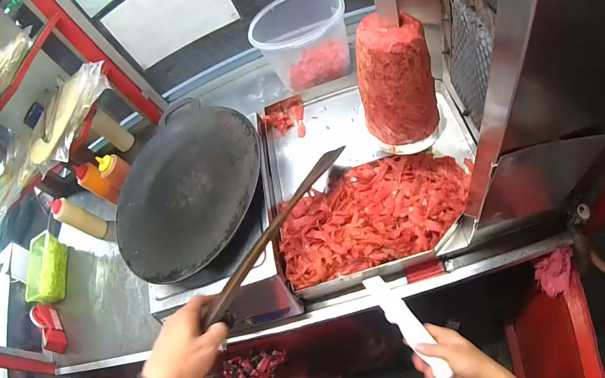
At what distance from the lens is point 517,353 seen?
88.9cm

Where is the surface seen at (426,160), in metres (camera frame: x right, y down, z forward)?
(0.205, -0.051, 0.549)

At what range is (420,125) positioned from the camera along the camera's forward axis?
0.452 metres

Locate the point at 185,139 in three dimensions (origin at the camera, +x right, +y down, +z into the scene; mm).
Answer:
(-234, -102, 654)

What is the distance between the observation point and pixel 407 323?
0.469m

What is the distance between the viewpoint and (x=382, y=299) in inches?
19.89

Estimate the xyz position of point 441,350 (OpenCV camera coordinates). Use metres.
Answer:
(0.185, 0.219, 0.402)

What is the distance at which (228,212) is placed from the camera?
0.532 meters

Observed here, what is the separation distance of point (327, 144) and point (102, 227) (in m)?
0.725

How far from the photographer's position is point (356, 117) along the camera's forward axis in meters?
0.671

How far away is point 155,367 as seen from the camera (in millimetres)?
313

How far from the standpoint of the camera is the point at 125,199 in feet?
2.135

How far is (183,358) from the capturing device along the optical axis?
320 mm
